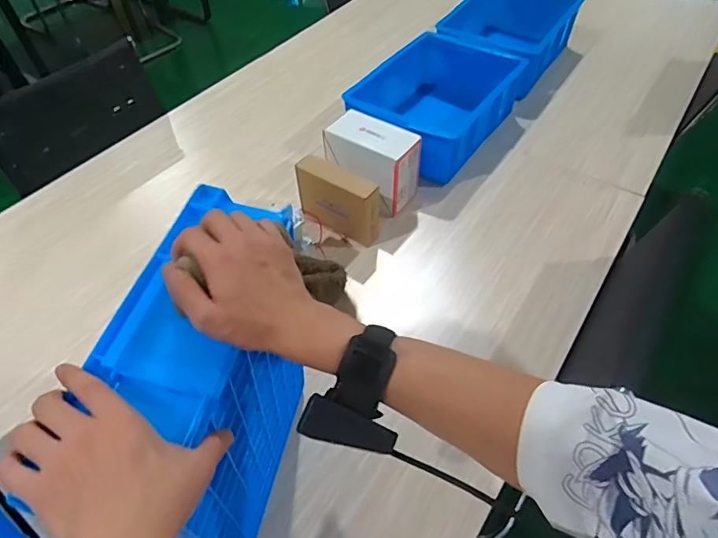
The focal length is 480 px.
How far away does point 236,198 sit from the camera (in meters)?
1.15

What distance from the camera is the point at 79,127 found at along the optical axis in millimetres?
1231

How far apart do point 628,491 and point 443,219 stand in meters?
0.81

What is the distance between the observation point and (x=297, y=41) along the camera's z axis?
4.557ft

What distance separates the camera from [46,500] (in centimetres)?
28.6

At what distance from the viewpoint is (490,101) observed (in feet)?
3.69

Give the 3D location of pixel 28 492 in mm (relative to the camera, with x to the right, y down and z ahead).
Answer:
(-203, 138, 293)

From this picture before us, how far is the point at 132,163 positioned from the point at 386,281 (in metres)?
0.69

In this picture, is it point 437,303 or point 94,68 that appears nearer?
point 437,303

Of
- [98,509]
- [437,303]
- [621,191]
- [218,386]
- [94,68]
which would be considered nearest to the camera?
[98,509]

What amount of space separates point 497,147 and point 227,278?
0.99 metres

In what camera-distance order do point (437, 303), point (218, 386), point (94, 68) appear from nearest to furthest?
point (218, 386), point (437, 303), point (94, 68)

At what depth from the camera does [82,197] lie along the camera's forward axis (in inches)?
40.20

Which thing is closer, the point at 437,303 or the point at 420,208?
the point at 437,303

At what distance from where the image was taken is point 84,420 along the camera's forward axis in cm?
31.5

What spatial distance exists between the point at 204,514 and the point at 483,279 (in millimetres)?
689

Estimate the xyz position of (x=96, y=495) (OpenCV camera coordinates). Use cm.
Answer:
(-15.4, 13.2, 27.9)

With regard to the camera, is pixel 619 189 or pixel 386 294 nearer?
pixel 386 294

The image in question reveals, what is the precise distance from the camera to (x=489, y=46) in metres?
1.27

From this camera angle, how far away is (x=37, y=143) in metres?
1.17

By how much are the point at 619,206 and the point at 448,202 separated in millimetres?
362

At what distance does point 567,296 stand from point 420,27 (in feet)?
3.60

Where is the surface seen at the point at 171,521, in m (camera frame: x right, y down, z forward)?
(-0.111, 0.149, 0.281)
